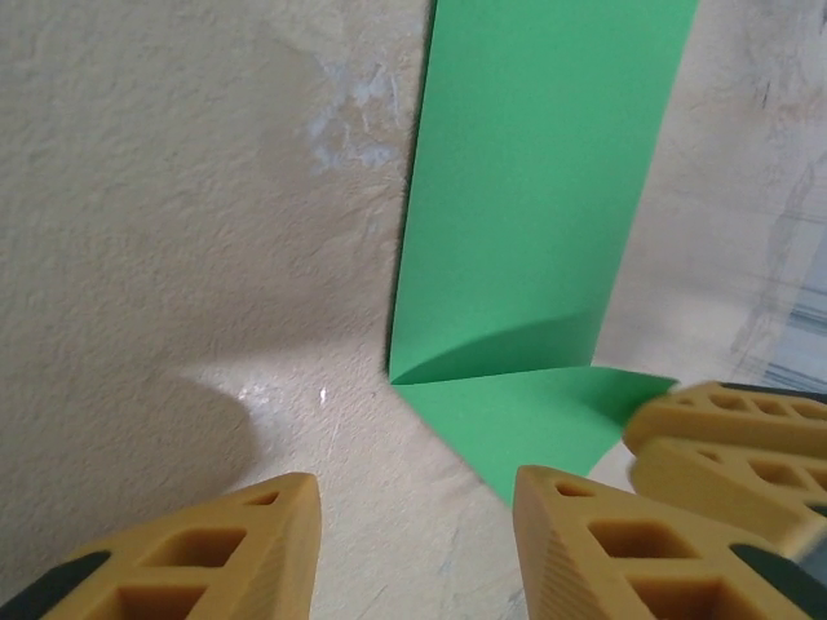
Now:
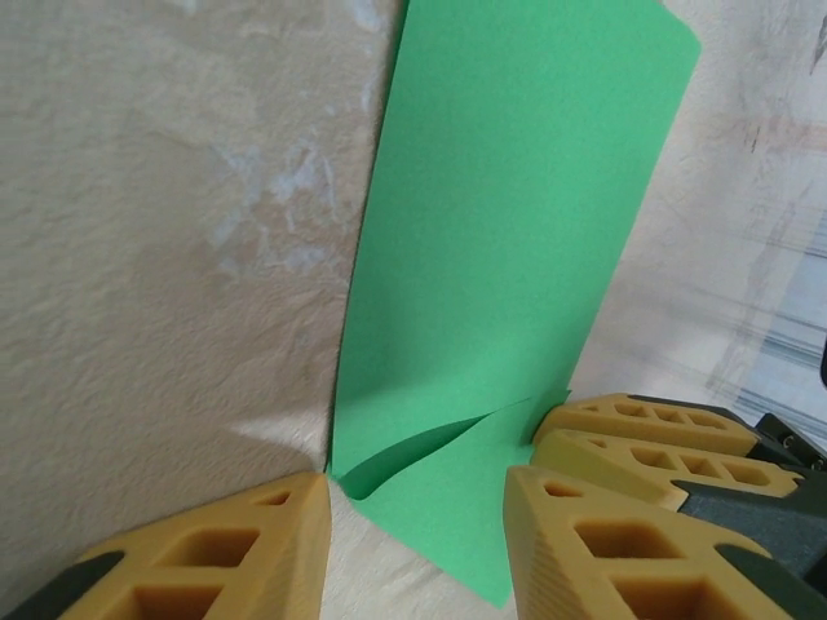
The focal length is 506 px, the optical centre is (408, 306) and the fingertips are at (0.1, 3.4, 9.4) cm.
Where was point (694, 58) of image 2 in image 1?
[694, 5]
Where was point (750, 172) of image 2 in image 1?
[762, 128]
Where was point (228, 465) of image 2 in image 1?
[317, 328]
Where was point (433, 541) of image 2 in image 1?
[479, 452]
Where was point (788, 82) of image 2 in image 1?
[797, 40]
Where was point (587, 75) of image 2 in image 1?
[598, 19]
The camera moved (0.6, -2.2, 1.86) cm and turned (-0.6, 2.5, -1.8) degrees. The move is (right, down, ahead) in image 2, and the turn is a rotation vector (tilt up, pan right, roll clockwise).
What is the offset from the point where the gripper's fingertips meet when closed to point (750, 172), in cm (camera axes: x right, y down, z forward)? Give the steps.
In image 1: (762, 128)
Lens distortion: small
With the camera's turn undone = (762, 128) rotated by (0.6, -2.5, 1.8) degrees = (737, 138)
Shift in y = 138 − 172 = -34 px
Pixels from centre = 138 − 306 = -168 px
Depth = (focal length × move down − pixels from centre × move ahead) ÷ shift = (506 × (-2.2) − (-168) × 1.86) ÷ (-34) = (-1113.2 − (-312.48)) ÷ (-34) = -800.72 ÷ (-34) = 23.6 cm
Right of the camera ≈ 16.2 cm
Down from the camera ≈ -6.3 cm
Offset = (right, down, depth) − fingertips = (16.2, -6.3, 23.6) − (0.1, 3.4, 9.4) = (16.1, -9.7, 14.2) cm
Between the fingers? no
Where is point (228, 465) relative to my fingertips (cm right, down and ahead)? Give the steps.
In image 1: (317, 328)
Lens distortion: small
With the camera's turn undone = (317, 328) rotated by (0.6, -2.5, 1.8) degrees = (293, 320)
Shift in y = 320 − 465 = -145 px
Pixels from centre = 320 − 306 = 14 px
Depth = (focal length × move down − pixels from centre × move ahead) ÷ shift = (506 × (-2.2) − 14 × 1.86) ÷ (-145) = (-1113.2 − 26.04) ÷ (-145) = -1139.24 ÷ (-145) = 7.9 cm
Right of the camera = (x − centre x) × depth ÷ focal length = (228 − 408) × 7.9 ÷ 506 = -2.8 cm
Down from the camera = (y − centre y) × depth ÷ focal length = (465 − 306) × 7.9 ÷ 506 = 2.5 cm
Offset = (right, down, depth) − fingertips = (-2.8, 2.5, 7.9) − (0.1, 3.4, 9.4) = (-2.9, -0.9, -1.5) cm
Between the fingers? maybe
